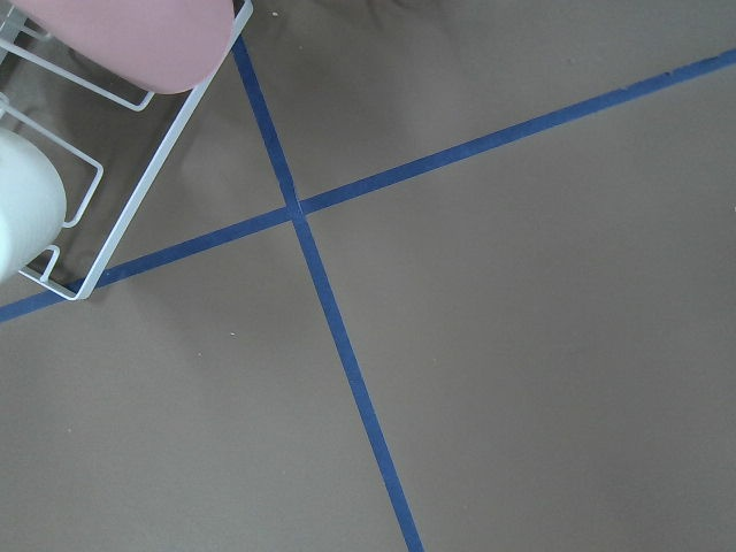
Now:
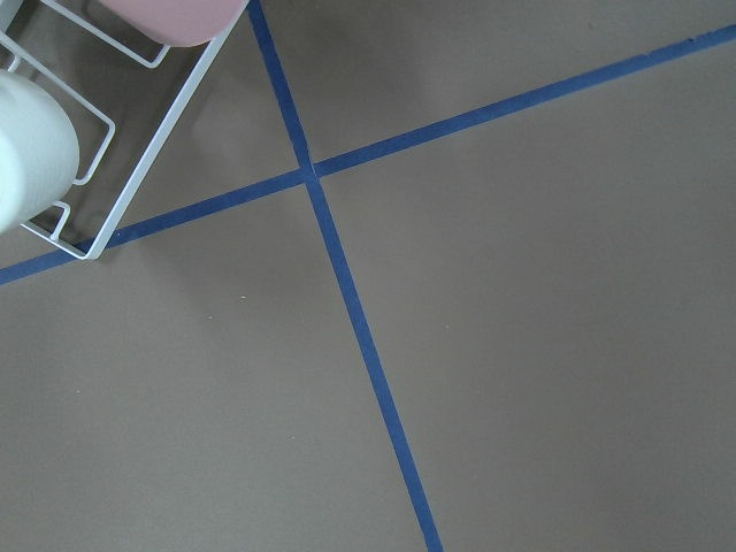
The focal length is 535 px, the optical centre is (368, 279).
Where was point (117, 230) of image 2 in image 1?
[107, 270]
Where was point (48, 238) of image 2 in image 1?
[39, 280]
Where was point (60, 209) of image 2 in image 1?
[50, 252]
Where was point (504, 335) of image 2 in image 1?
[491, 366]
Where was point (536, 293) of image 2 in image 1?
[522, 325]
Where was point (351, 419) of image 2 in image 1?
[341, 453]
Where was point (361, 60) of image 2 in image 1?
[345, 99]
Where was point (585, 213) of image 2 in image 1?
[568, 245]
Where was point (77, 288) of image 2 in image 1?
[67, 327]
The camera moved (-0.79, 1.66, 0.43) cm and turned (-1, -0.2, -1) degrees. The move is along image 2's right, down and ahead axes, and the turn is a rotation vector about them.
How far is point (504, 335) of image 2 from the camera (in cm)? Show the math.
Match in image 1: (491, 366)
Lens distortion: small
With the camera's turn undone = (491, 366) rotated by (1, 0.2, 1) degrees = (491, 359)
Shift in y = 359 - 335 = 24 px
Pixels from centre = 359 - 279 = 80 px
Depth = (focal length · move down - pixels from centre · move ahead) / shift = (535 · 1.66 - 80 · 0.43) / 24 = (888.1 - 34.4) / 24 = 853.7 / 24 = 35.6 cm
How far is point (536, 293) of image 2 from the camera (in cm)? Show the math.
Match in image 1: (522, 325)
Lens distortion: small
With the camera's turn undone = (522, 325) rotated by (1, 0.2, 1) degrees = (523, 318)
Shift in y = 318 - 293 = 25 px
Pixels from centre = 318 - 279 = 39 px
Depth = (focal length · move down - pixels from centre · move ahead) / shift = (535 · 1.66 - 39 · 0.43) / 25 = (888.1 - 16.77) / 25 = 871.33 / 25 = 34.9 cm
